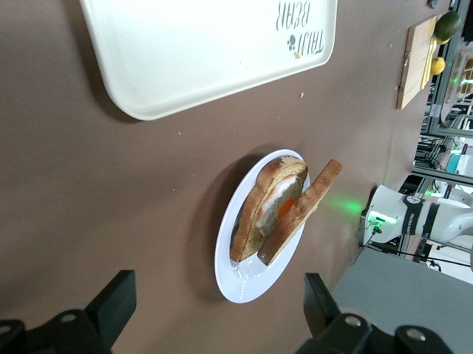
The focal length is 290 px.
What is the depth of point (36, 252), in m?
0.207
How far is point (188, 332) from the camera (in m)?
0.368
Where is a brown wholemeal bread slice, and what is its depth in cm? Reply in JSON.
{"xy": [284, 230], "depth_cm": 31.5}
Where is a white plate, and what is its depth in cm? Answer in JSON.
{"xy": [244, 280], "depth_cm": 39.4}
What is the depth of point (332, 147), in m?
0.585
